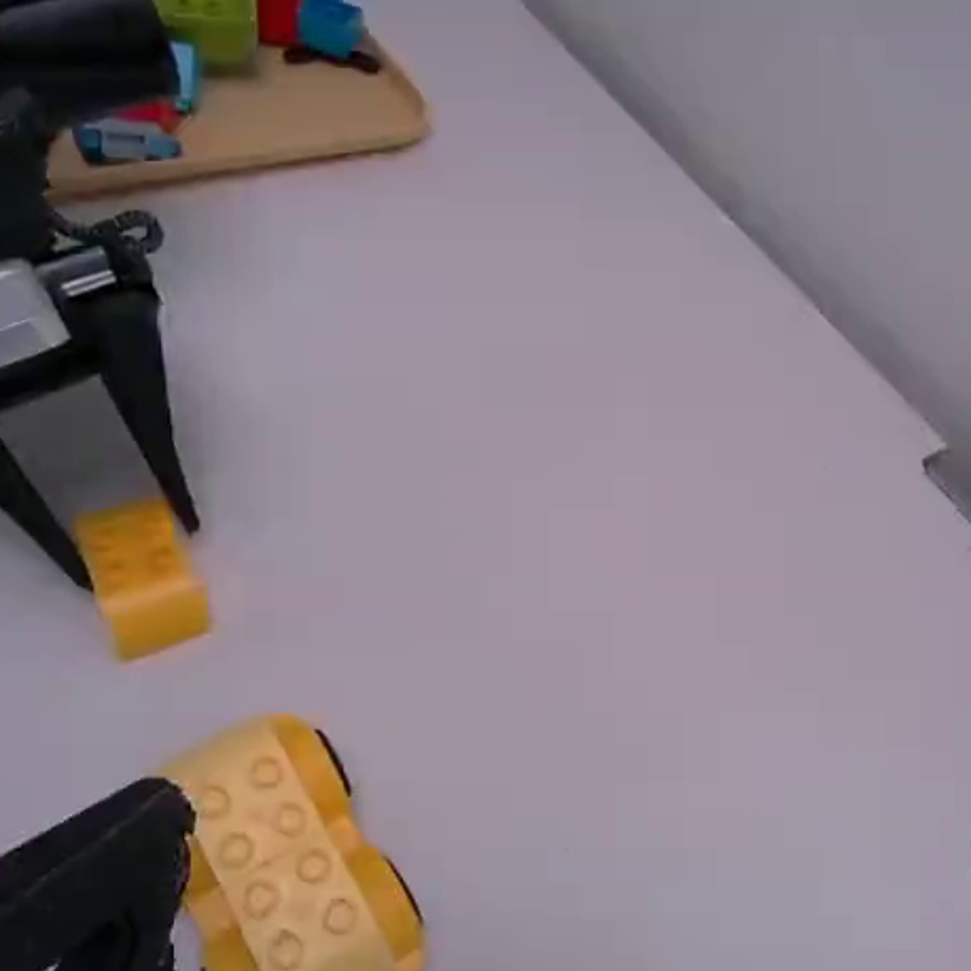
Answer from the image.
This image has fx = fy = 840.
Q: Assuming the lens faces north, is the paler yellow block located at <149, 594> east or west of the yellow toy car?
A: West.
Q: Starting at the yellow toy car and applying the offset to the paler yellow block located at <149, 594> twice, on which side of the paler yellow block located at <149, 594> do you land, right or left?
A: Left.
